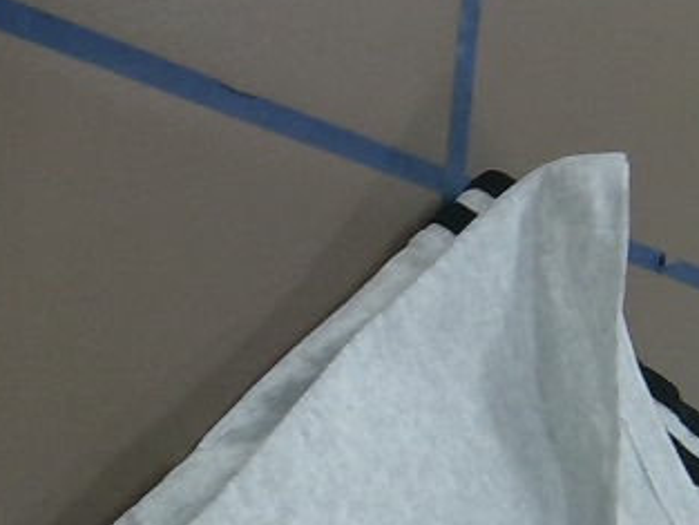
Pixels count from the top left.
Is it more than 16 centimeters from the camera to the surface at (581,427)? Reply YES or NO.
YES
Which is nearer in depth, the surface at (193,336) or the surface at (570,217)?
surface at (193,336)
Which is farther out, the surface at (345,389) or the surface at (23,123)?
surface at (345,389)
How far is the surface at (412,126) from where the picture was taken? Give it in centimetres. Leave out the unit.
37.2
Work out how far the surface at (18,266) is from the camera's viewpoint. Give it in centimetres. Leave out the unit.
27.7
